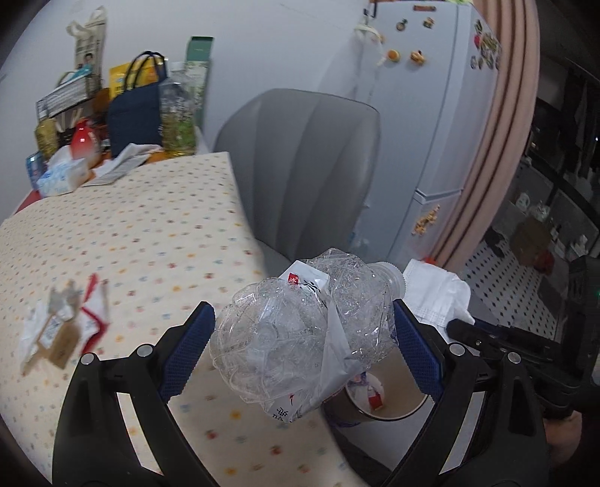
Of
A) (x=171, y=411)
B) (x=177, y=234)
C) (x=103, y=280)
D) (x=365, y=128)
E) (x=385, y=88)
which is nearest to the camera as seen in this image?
(x=171, y=411)

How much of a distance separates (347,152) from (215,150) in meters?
0.393

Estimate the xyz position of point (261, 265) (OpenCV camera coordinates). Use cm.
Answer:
(-4.4, 2.9, 26.3)

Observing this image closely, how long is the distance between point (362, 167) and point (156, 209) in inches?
14.38

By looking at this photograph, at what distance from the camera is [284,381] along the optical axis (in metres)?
0.089

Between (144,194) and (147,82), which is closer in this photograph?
(144,194)

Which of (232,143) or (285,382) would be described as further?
(232,143)

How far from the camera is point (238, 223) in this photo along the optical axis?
303mm

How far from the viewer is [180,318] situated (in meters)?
0.181

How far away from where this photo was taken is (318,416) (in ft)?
0.448

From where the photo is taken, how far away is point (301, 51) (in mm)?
742

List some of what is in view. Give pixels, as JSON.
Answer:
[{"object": "crumpled clear plastic bottle", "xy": [300, 330]}]

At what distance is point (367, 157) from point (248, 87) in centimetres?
67.6

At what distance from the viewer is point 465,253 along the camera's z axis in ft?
3.550

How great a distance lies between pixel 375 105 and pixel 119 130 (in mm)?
982

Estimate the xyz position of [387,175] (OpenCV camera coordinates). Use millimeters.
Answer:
(393, -288, 952)

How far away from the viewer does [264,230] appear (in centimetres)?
70.2

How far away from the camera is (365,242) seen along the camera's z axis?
1.151 m
